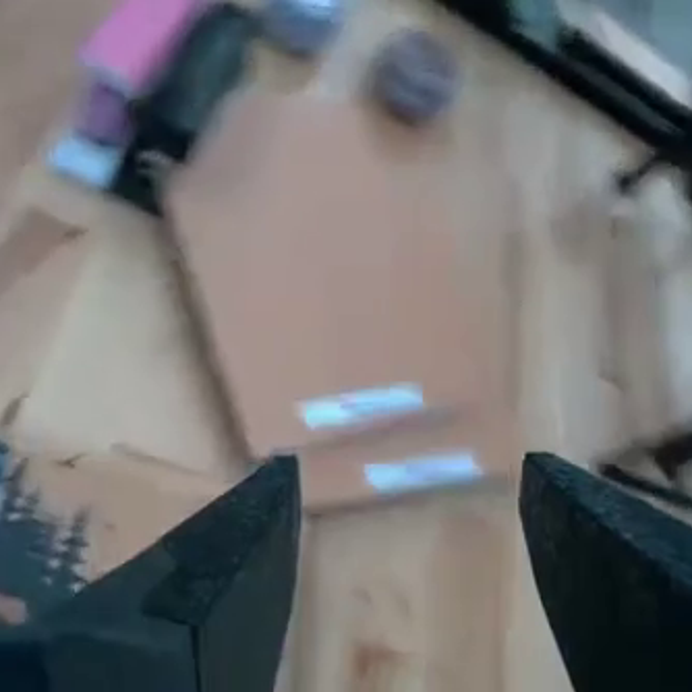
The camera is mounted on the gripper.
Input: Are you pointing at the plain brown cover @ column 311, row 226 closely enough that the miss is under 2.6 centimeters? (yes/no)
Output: No.
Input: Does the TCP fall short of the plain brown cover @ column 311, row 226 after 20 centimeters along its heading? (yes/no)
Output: Yes.
